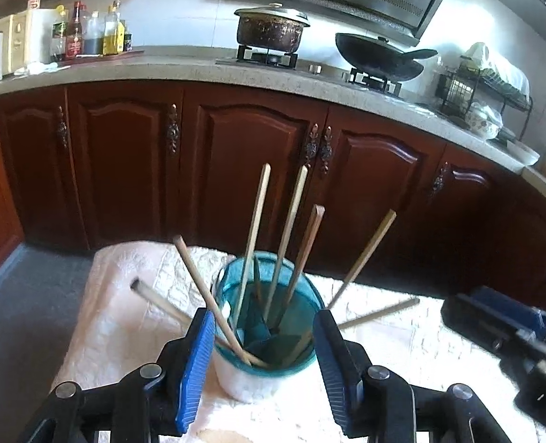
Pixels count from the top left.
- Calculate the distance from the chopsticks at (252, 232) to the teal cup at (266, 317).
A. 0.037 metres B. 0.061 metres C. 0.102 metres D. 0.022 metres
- C. 0.102 metres
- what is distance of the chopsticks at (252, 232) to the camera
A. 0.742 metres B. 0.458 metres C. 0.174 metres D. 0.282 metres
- D. 0.282 metres
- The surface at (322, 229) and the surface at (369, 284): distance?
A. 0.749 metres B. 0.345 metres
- B. 0.345 metres
